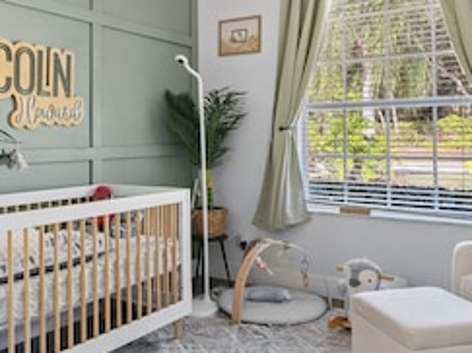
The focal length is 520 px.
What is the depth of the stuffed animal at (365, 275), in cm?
294.3
